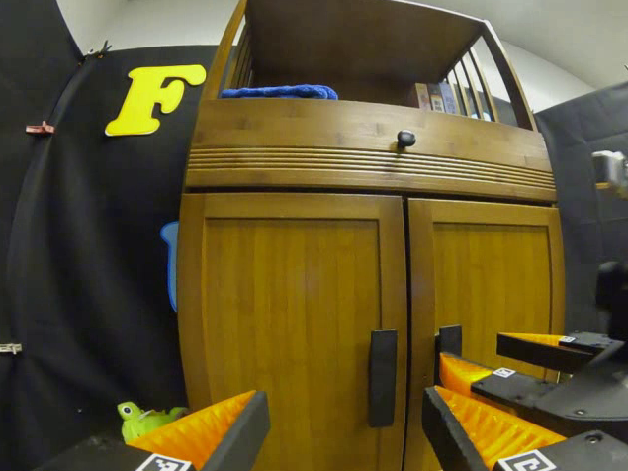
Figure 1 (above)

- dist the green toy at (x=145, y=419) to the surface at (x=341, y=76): 105.8 centimetres.
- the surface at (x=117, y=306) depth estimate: 70.8 centimetres.
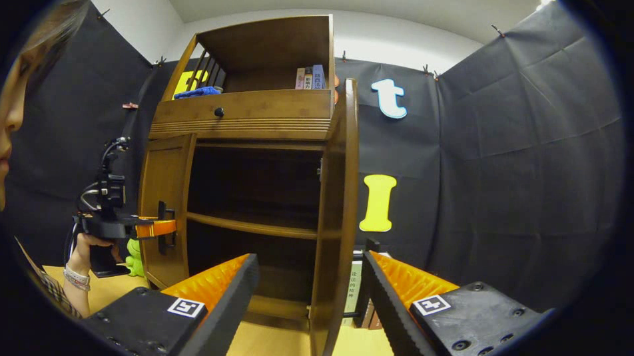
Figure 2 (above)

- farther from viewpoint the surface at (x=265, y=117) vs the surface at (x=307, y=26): The surface at (x=307, y=26).
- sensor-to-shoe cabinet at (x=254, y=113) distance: 49.0 centimetres.
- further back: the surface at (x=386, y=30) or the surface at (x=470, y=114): The surface at (x=386, y=30).
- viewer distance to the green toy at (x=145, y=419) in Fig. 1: 39.6 centimetres.
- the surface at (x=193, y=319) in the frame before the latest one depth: 34.5 centimetres.
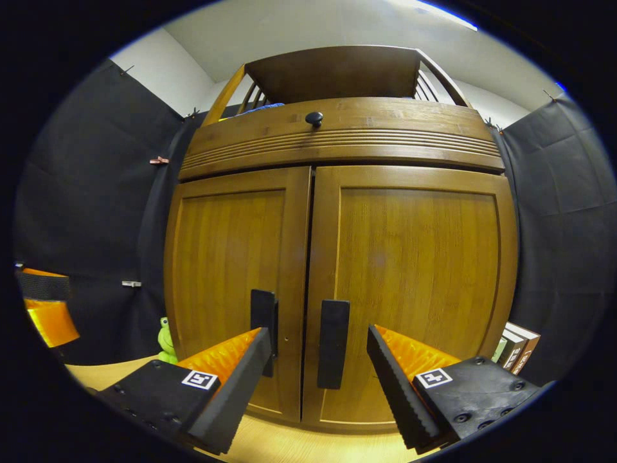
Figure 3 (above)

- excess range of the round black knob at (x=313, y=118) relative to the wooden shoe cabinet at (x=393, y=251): 3.9 centimetres.
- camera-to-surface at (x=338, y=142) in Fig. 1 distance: 40.2 centimetres.
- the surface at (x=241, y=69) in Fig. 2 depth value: 92.7 centimetres.
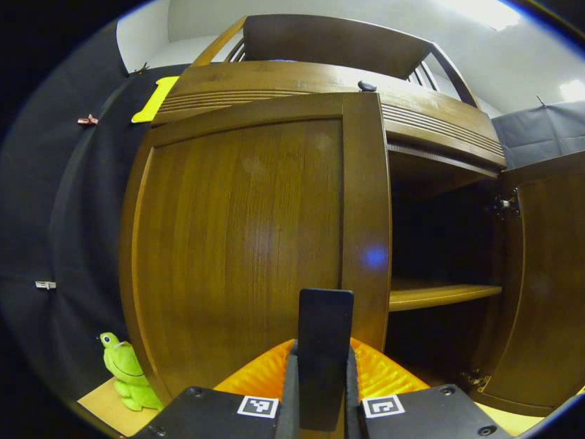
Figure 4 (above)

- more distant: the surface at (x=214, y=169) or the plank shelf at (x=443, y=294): The plank shelf at (x=443, y=294).
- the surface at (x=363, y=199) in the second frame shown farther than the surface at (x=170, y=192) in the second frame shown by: 57.5 centimetres.
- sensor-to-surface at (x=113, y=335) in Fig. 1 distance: 69.1 centimetres.
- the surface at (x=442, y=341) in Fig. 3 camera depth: 18.1 centimetres.
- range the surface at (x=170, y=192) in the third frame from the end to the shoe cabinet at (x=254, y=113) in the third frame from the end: 30.7 centimetres.
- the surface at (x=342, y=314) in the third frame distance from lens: 20.0 centimetres.
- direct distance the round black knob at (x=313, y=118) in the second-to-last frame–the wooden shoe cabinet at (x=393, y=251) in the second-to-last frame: 23.4 centimetres.
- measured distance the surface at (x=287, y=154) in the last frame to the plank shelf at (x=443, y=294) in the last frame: 29.0 centimetres.
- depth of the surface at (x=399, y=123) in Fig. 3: 24.3 centimetres.
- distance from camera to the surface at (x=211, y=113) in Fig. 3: 38.8 centimetres.
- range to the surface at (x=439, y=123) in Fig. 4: 26.1 centimetres.
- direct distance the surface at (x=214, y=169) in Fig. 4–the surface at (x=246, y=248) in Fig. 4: 8.8 centimetres.
